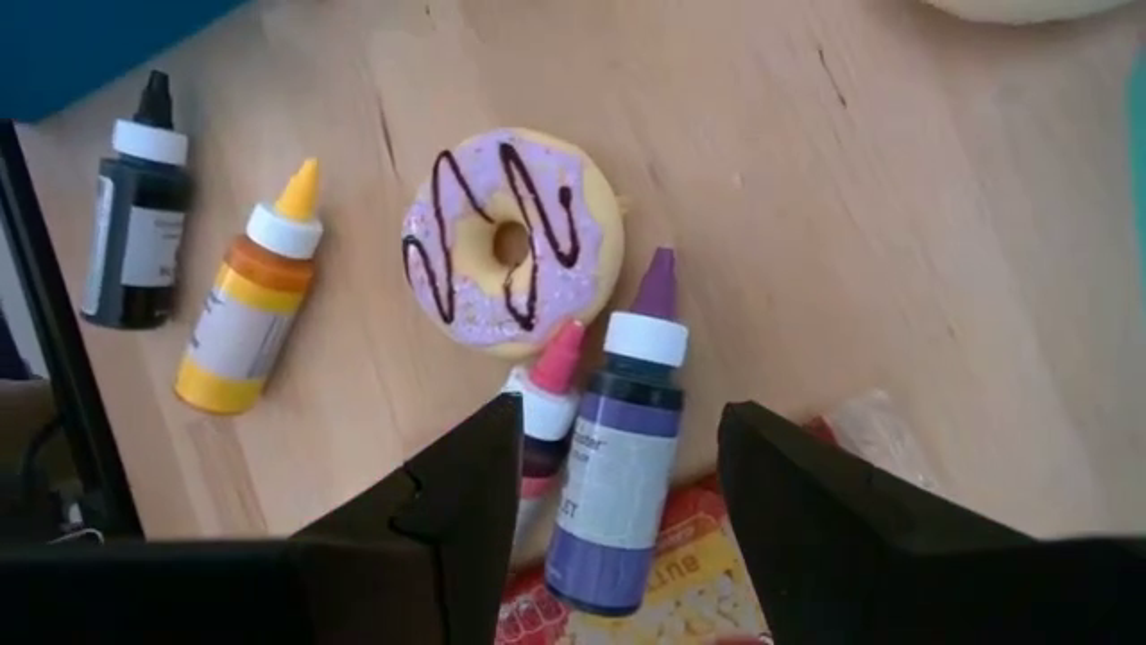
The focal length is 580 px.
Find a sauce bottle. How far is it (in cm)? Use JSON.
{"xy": [264, 276], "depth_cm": 24.0}
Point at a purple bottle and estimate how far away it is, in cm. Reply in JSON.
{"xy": [598, 563], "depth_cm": 18.3}
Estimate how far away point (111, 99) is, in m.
0.304
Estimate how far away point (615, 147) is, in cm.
21.4
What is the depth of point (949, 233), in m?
0.181
